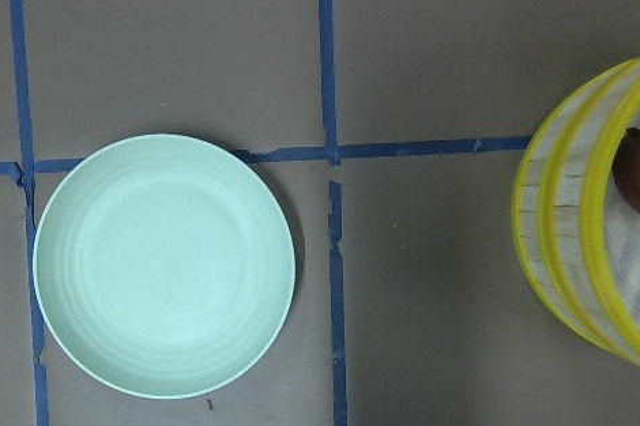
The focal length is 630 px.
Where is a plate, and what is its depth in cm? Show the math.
Pixel: (165, 249)
Edge pixels: (164, 135), (164, 398)
Span in the image = 398 - 135 = 263 px
Actual span: about 20.1 cm
Distance = focal length * actual span / span in the image = 630 * 20.1 / 263 = 48.1 cm
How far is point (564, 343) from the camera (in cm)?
47.8
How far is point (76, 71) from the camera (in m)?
0.498
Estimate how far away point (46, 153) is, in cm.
50.6
